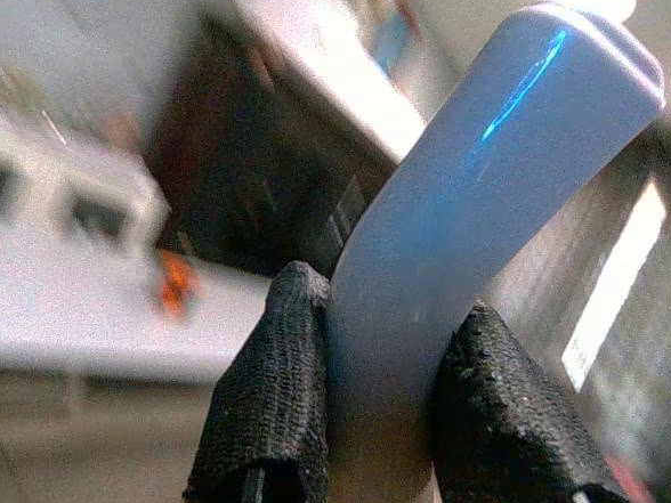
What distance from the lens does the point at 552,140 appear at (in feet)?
0.216

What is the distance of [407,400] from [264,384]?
0.026m

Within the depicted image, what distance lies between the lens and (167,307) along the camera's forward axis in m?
0.866

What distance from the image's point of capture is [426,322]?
70mm

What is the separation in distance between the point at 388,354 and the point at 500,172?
0.103ft

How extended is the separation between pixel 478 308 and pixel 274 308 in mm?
33

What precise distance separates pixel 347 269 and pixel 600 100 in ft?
0.143

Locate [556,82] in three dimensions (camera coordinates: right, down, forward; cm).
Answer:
(3.0, -2.3, 6.4)

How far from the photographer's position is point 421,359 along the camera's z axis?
7.2 centimetres

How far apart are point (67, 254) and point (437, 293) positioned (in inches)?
38.60

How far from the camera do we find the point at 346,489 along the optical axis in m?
0.080

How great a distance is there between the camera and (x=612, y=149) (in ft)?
0.225

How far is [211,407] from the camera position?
0.203ft

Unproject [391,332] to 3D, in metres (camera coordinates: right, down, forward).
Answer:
(0.009, 0.012, 0.071)

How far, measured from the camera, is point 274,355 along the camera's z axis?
0.063 meters

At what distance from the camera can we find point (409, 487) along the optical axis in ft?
0.261

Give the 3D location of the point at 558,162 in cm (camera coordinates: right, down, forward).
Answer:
(3.2, -1.3, 6.7)
